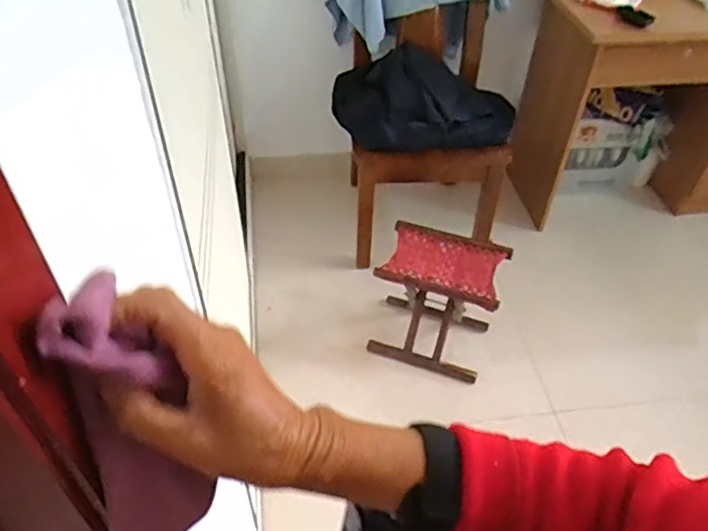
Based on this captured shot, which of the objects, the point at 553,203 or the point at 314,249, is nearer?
the point at 314,249

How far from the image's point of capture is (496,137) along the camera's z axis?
5.546 feet

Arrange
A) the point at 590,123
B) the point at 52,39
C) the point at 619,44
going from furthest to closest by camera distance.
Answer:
the point at 590,123 > the point at 619,44 > the point at 52,39

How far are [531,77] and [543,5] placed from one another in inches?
10.29

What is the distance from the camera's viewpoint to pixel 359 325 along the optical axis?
179.7cm

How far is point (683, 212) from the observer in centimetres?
233.4

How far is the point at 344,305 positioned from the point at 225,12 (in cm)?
98.3

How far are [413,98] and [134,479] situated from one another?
5.118ft

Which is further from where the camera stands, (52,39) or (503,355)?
(503,355)

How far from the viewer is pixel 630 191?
231.7 cm

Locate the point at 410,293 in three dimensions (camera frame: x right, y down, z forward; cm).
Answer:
(15.9, 7.7, 166.4)

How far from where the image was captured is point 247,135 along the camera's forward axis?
2092 mm

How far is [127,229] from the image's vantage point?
60.0 centimetres

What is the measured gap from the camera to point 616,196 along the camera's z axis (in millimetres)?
2326

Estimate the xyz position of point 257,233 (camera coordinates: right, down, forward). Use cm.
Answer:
(-35.1, -11.8, 216.6)

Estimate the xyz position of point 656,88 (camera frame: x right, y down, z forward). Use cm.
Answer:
(98.4, -57.4, 193.7)

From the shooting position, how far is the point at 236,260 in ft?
5.108

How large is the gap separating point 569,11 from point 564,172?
2.102 ft

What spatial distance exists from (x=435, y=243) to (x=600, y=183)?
41.14 inches

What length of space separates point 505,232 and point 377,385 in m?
0.979

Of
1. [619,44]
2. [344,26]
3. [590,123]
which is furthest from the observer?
[590,123]

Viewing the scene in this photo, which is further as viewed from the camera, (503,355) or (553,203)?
(553,203)

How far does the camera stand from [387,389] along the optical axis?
63.04 inches
